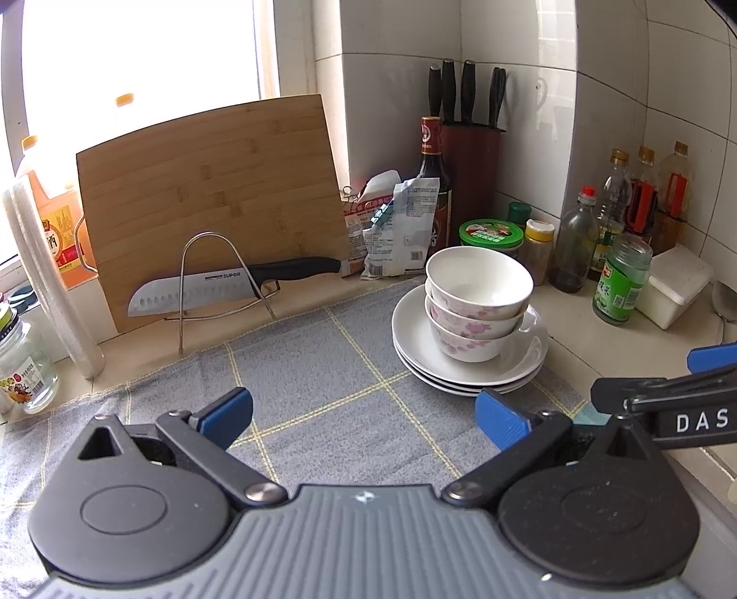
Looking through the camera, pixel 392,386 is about 36.5 cm away.
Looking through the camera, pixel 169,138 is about 34.2 cm away.
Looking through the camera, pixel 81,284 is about 38.3 cm away.
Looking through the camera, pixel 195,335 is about 44.3 cm away.
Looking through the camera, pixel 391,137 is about 53.2 cm away.
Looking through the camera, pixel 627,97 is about 38.6 cm away.
